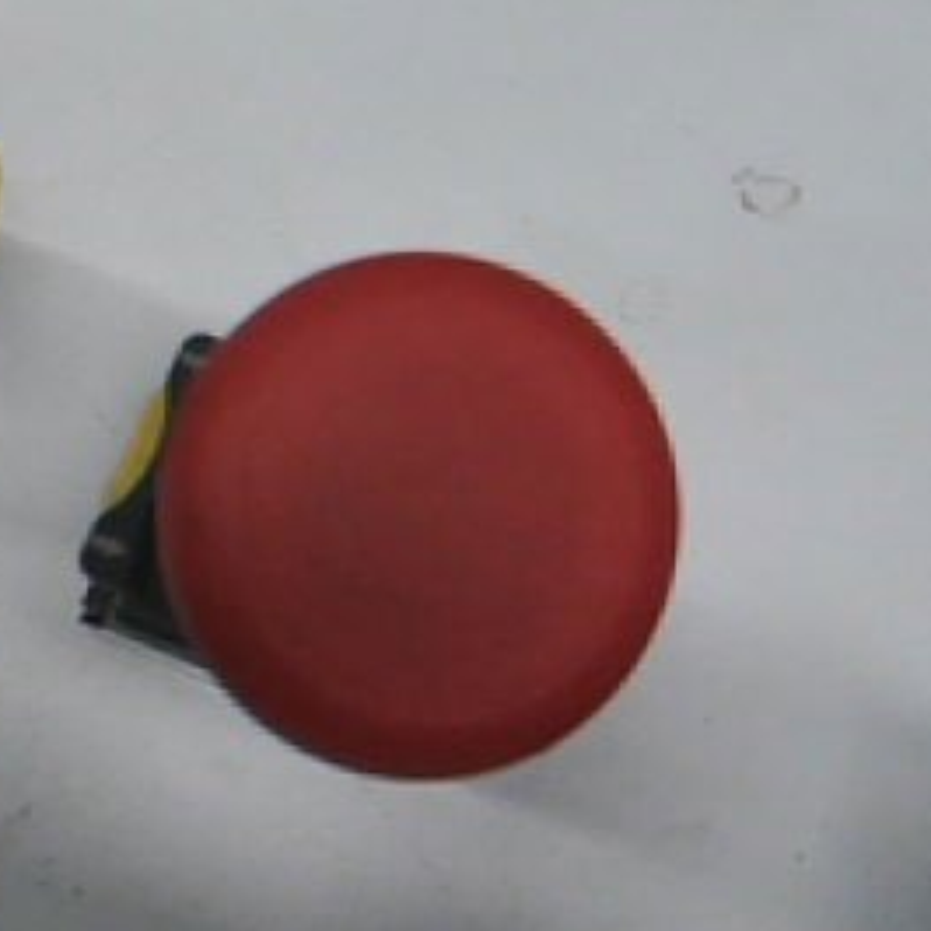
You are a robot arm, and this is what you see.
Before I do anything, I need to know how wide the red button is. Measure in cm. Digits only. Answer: 4
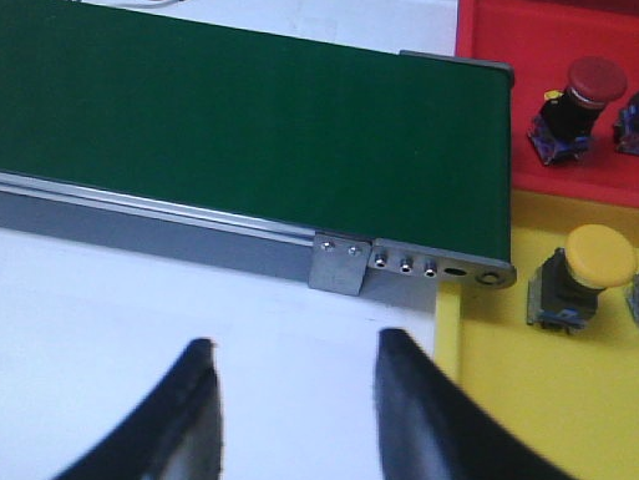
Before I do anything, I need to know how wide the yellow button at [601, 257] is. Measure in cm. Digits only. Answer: 4
